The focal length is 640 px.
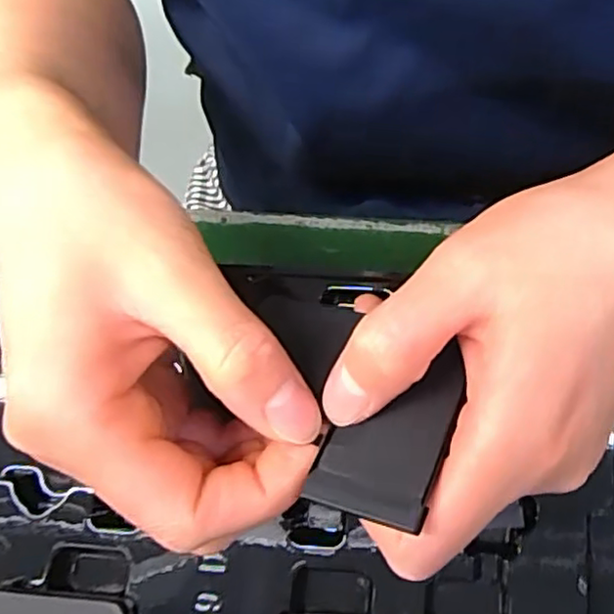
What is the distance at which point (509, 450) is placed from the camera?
0.146 metres

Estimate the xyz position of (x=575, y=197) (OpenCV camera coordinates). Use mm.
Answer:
(74, -30, 162)

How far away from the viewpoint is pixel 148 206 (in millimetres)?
179

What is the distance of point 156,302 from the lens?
16.9cm

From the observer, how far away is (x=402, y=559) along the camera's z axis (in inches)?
6.29

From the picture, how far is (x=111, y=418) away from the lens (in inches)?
6.37

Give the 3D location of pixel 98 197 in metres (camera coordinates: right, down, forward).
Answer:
(-0.052, -0.029, 0.178)

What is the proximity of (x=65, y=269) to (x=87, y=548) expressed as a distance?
5.31 inches

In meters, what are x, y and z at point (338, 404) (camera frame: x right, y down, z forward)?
(0.010, 0.025, 0.171)

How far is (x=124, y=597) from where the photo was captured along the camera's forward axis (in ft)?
0.842

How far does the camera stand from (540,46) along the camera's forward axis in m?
0.224

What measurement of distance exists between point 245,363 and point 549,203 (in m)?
0.091

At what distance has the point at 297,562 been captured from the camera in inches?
9.43

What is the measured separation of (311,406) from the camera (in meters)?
0.176
